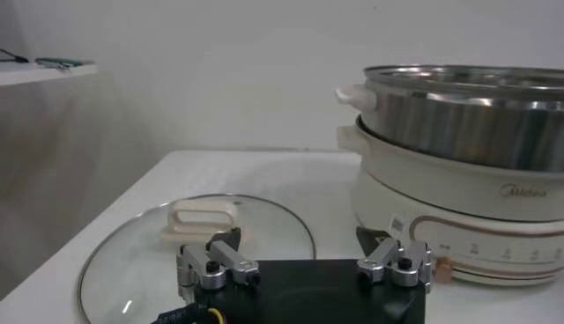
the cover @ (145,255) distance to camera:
14.6 inches
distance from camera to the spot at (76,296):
12.3 inches
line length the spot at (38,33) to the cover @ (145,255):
24.5 inches
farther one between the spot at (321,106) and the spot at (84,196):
the spot at (84,196)
